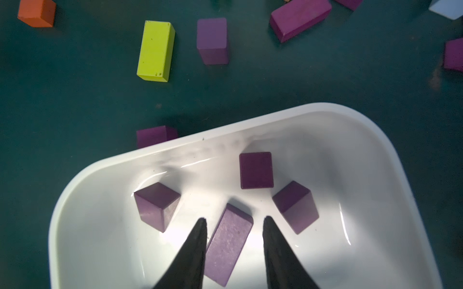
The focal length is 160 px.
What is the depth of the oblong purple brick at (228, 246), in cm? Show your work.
Real size ≈ 3.0 cm
Edge pixels: (211, 238), (240, 251)
Size in pixels = √((240 - 211)² + (251 - 238)²) = 32 px
Depth = focal length · real size / size in pixels = 160 · 3.0 / 32 = 15.0 cm
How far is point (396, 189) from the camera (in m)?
0.11
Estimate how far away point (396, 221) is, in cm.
11.7
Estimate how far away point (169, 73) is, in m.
0.19
